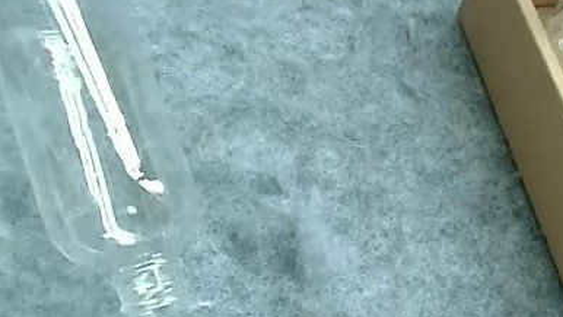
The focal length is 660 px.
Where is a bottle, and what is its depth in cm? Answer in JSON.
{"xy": [101, 151], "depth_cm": 21.0}
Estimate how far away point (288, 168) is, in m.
0.222
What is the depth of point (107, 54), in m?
0.223
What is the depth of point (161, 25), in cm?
23.1
